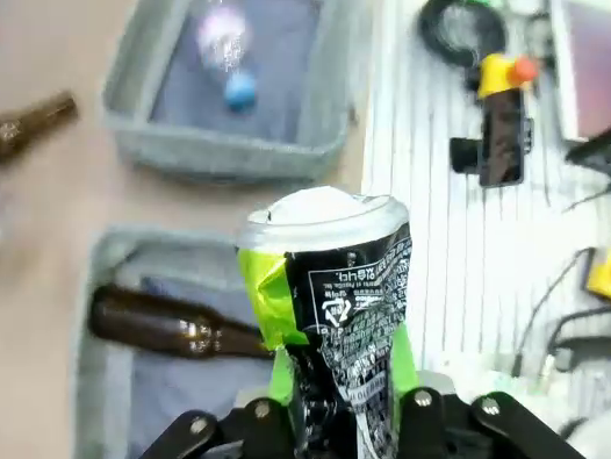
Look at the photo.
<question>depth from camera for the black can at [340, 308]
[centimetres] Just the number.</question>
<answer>11.5</answer>
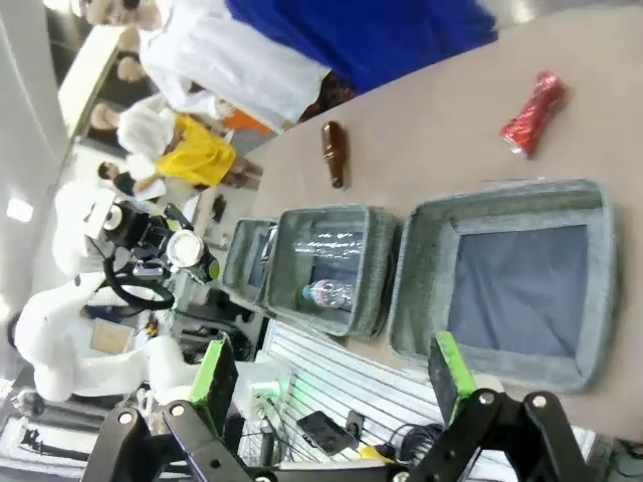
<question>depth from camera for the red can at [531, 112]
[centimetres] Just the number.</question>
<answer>41.5</answer>
